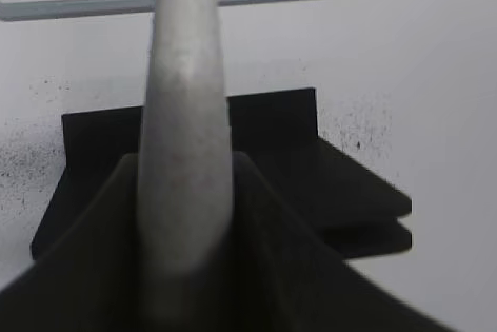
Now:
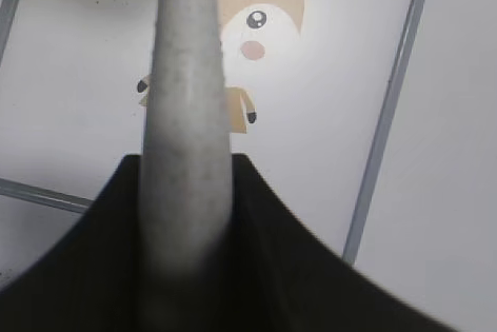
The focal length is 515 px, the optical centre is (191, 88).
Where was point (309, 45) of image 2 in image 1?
out of view
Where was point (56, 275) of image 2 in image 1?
on the gripper
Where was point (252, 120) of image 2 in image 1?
out of view
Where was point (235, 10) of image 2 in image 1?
out of view
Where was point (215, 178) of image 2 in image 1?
moved
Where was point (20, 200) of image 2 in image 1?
[51, 21]
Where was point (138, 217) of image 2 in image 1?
on the gripper
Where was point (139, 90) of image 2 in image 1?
out of view
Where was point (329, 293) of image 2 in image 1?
on the gripper
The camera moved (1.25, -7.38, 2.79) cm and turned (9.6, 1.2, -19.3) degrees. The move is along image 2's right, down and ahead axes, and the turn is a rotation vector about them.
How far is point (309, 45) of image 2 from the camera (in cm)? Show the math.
Same point in image 1: out of view, so can't triangulate
Estimated depth ≈ 28.0 cm
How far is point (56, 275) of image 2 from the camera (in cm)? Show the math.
Same point in image 1: it moves with the camera, so can't triangulate
Estimated depth ≈ 7.3 cm
